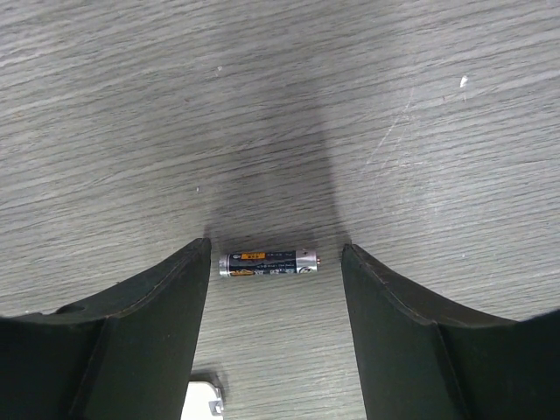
Q: For this image, is the spot at pixel (239, 180) less than 60 mm away from the camera? Reply YES or NO.
A: NO
Q: What's the range from the camera to the spot at pixel (472, 239)? Tell me briefly.
A: 147 mm, roughly.
Q: The spot at pixel (18, 45) — depth? Tell me briefly.
A: Depth: 129 mm.
Q: Compute the depth of the spot at pixel (512, 246) in camera coordinates. Tell me briefly.
A: Estimated at 148 mm.
Q: Which is more close to camera, the spot at pixel (241, 379) or the spot at pixel (476, 222)? Tell me briefly.
A: The spot at pixel (476, 222), I think.
Q: Please give distance of the spot at pixel (476, 222) from the spot at pixel (241, 379). Answer in a sentence.
A: They're about 134 mm apart.
Q: How far do you reckon the spot at pixel (239, 180) is from the spot at pixel (18, 45)? Tell me briefly.
A: roughly 97 mm
Q: What is the depth value of the spot at pixel (482, 289)? Answer in a sentence.
A: It's about 154 mm away.
